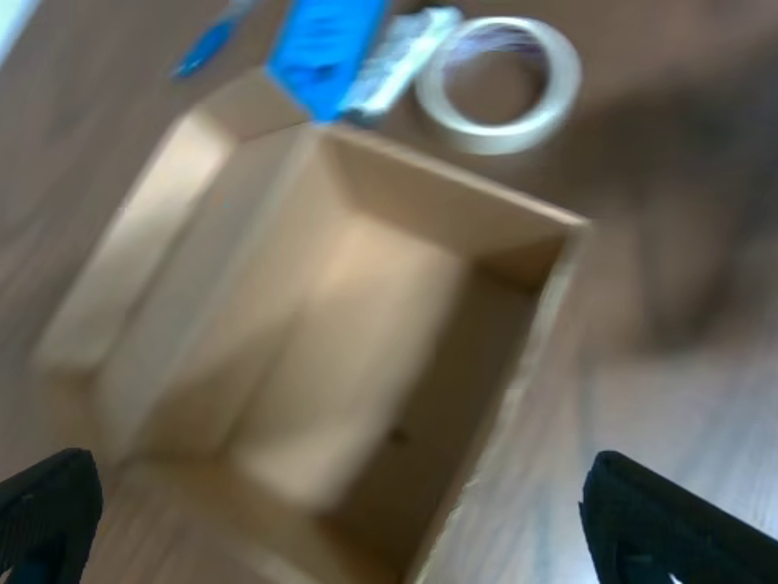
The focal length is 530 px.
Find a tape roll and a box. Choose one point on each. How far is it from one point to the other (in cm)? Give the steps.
Tape roll: pixel (521, 34), depth ~ 36.8 cm
Box: pixel (294, 334), depth ~ 34.3 cm
Offset across the image ~ 26.1 cm
Depth offset = 36.8 - 34.3 = 2.5 cm
Straight-line distance = sqrt(offset across the image**2 + depth offset**2) = sqrt(26.1**2 + 2.5**2) = 26.2 cm
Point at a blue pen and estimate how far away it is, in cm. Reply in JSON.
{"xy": [214, 38], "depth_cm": 42.0}
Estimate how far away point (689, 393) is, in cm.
28.7
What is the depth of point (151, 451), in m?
0.265
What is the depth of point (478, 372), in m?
0.313
